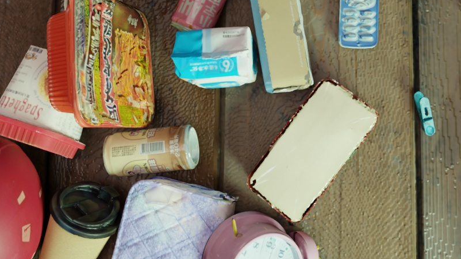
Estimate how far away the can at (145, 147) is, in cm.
69.3
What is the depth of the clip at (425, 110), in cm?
64.8
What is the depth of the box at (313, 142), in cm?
64.3
